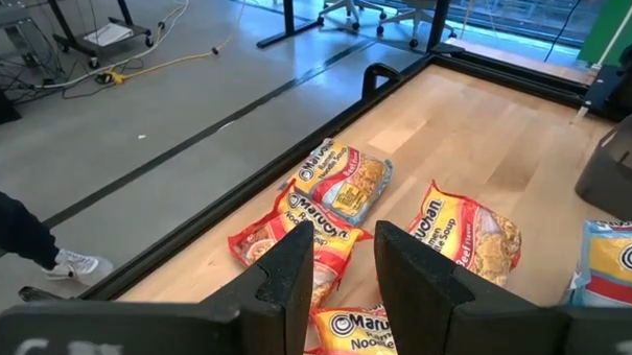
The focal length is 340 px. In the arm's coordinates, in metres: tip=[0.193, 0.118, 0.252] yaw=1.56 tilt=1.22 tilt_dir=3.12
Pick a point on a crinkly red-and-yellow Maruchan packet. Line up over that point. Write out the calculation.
Crinkly red-and-yellow Maruchan packet: pixel (336, 237)
Spot straight below the gripper: below the picture
Error right in the picture ~ 0.021 m
Error up in the picture ~ 0.170 m
Picture right, in the arm's axes = (cos(yaw), sin(yaw)) = (cos(1.56), sin(1.56)) = (0.011, 1.000)
Picture up, in the arm's axes = (-sin(yaw), cos(yaw)) = (-1.000, 0.011)
Move = error right * picture right + error up * picture up = 0.021 * (0.011, 1.000) + 0.170 * (-1.000, 0.011) = (-0.170, 0.023) m
New position = tip + move = (0.193, 0.118) + (-0.170, 0.023) = (0.023, 0.141) m
Distance to move = sqrt((-0.170)**2 + 0.023**2) = 0.172 m
Already lined up (within 0.02 m)? 0.172 >= 0.02, so no
